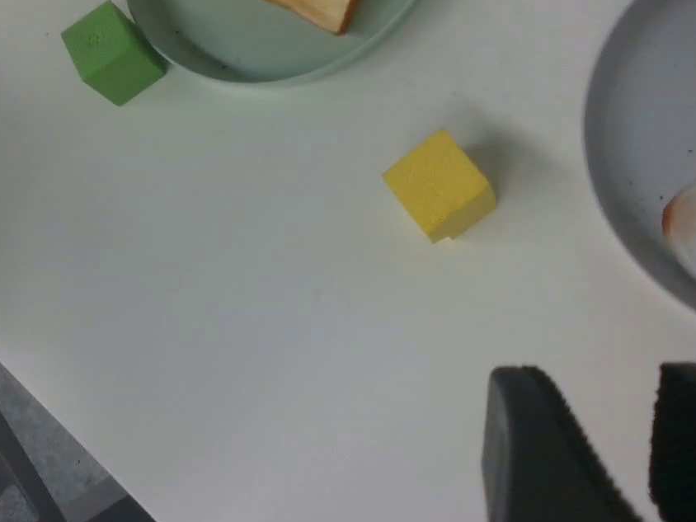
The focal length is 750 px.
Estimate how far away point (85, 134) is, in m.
0.432
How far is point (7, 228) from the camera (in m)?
0.435
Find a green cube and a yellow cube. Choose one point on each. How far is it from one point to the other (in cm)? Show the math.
Green cube: pixel (117, 61), depth ≈ 39.5 cm
Yellow cube: pixel (439, 186), depth ≈ 32.1 cm
Difference in the image plane ≈ 17.2 cm
Depth difference = 39.5 − 32.1 = 7.4 cm
Straight-line distance = √(difference in the image plane² + depth difference²) = √(17.2² + 7.4²) = 18.7 cm
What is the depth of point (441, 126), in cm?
36.3
